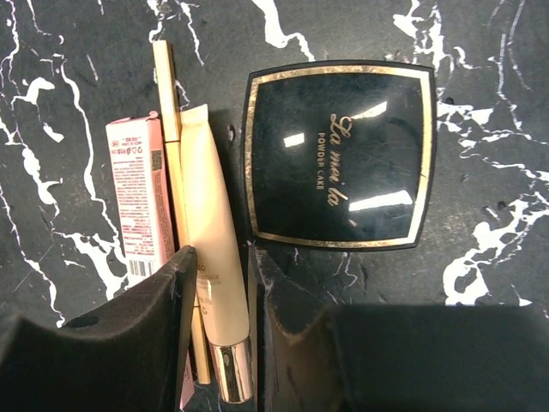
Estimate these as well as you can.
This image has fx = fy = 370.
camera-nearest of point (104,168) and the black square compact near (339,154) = the black square compact near (339,154)
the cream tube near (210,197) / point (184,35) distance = 7 cm
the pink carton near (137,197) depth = 15 cm
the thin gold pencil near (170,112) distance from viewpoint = 15 cm
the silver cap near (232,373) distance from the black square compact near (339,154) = 10 cm
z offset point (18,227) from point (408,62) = 3 cm
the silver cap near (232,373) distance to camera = 16 cm
